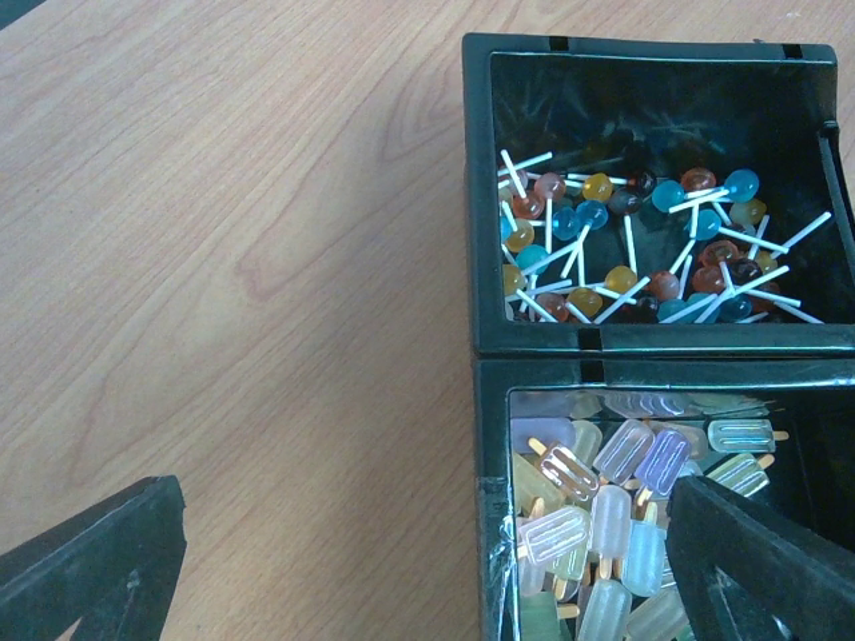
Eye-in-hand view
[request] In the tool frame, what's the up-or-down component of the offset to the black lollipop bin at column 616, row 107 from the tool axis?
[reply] Up 6.2 cm.
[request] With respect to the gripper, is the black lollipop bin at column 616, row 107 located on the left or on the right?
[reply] Right.
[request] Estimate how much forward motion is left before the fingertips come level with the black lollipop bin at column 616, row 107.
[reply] 16.1 cm.
